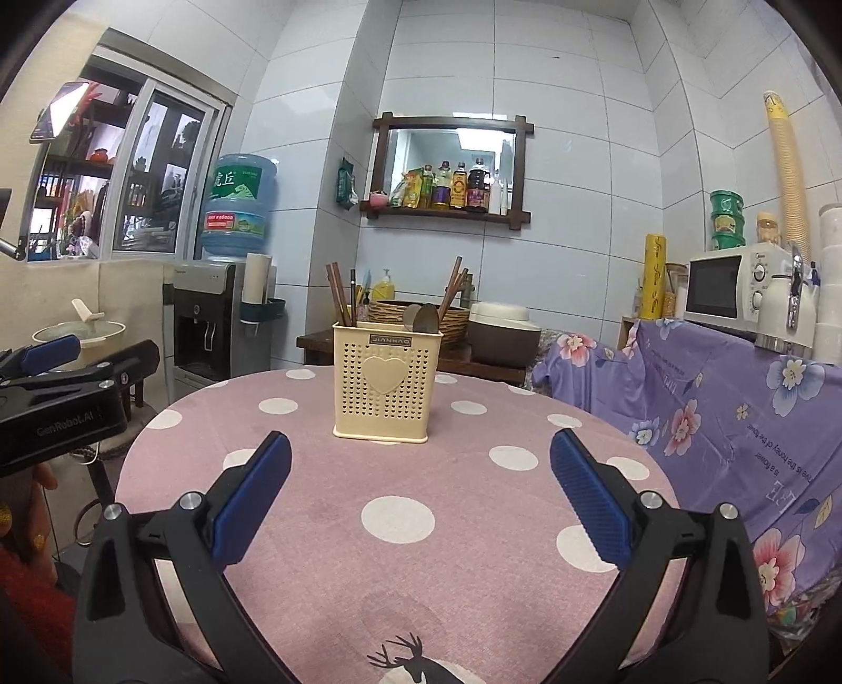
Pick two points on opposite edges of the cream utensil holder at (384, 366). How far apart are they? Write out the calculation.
Real span ~ 13.1 cm
Edge pixels: (334, 378), (433, 386)
Span in pixels = sqrt((433 - 334)**2 + (386 - 378)**2) = 99 px
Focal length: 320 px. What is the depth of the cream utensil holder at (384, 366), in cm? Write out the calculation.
Depth = focal length * real span / span in pixels = 320 * 13.1 / 99 = 42.3 cm
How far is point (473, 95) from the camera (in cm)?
127.8
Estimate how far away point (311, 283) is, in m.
1.17
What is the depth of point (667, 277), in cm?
103.0
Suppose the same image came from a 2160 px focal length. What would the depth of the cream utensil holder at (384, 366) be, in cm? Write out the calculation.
Depth = focal length * real span / span in pixels = 2160 * 13.1 / 99 = 285.8 cm
